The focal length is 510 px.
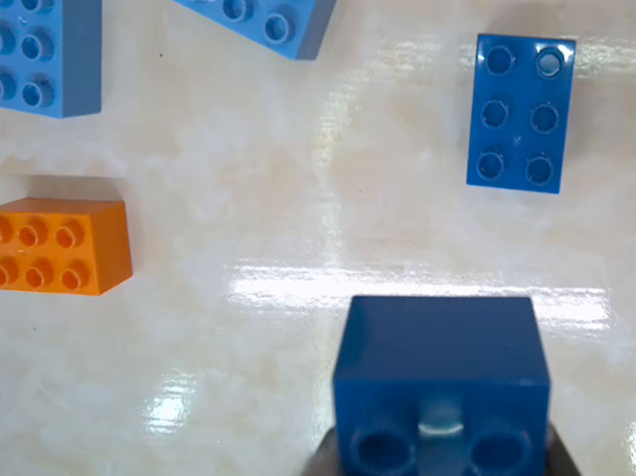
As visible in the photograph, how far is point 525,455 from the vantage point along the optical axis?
2.73 inches

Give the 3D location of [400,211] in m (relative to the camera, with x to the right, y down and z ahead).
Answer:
(0.033, -0.010, 0.198)

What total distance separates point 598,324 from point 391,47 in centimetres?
12.6

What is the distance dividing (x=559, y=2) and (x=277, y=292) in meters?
0.153

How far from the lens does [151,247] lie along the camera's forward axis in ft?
0.792

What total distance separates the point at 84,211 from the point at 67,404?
0.098 m

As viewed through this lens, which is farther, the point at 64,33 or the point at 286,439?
the point at 286,439

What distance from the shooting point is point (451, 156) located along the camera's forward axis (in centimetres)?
18.5

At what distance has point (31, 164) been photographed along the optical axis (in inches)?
9.85

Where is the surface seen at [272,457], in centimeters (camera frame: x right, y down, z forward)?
(-1.7, 8.9, 25.2)

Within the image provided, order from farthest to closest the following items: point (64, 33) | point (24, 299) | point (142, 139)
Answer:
1. point (24, 299)
2. point (142, 139)
3. point (64, 33)

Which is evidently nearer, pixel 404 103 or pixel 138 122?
pixel 404 103

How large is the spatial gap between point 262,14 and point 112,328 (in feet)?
0.497

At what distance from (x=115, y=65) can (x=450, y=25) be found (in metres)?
0.137

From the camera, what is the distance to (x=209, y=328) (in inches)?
9.57

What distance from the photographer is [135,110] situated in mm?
226

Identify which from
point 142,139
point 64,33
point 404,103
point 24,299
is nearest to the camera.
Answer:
point 404,103

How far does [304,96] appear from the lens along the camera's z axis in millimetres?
199

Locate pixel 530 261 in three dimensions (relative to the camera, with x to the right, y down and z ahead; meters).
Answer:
(0.081, 0.009, 0.186)

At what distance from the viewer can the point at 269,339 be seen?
23.5cm

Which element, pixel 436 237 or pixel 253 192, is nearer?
pixel 436 237

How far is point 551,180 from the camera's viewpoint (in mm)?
157

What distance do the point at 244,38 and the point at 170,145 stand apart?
2.07 inches
